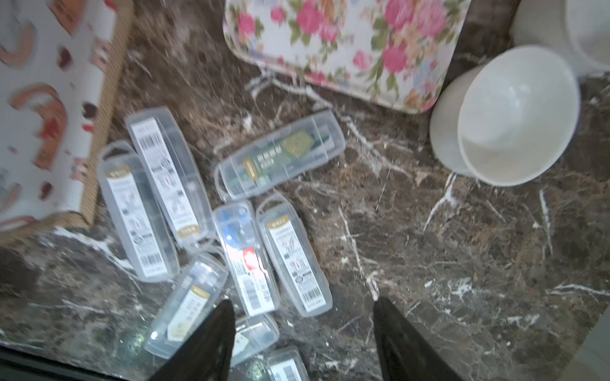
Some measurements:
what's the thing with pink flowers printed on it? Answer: it looks like a flat tray with rounded corners and a floral pattern.
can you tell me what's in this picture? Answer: a dark gripper is over a brown marbled surface with several clear plastic cases scattered on it, along with a floral tray, two white cups and part of a patterned box or board at the left.
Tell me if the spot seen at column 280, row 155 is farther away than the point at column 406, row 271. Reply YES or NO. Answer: NO.
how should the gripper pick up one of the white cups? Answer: pinch it gently by the rim or around its side so it doesn't slip or tip over.
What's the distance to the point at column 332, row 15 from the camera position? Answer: Approximately 20.6 centimetres.
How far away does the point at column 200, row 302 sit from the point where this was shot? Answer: Approximately 24.1 centimetres.
